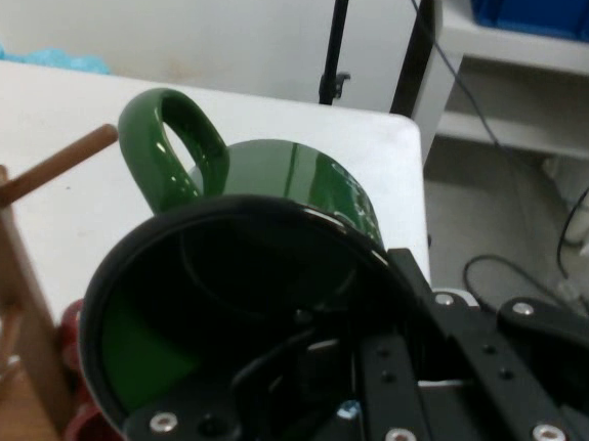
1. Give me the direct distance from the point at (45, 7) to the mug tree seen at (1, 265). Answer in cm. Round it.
93 centimeters
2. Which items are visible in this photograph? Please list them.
Green mug, black gripper, wooden stand, white table, cables, blue container
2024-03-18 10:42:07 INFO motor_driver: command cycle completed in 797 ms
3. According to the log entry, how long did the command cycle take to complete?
The command cycle took 797 ms to complete.
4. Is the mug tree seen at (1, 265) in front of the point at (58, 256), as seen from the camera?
yes
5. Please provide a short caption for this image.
Green mug in a black gripper
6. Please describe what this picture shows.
A green mug is held by a black robotic gripper above a white table, beside a wooden stand with pegs.
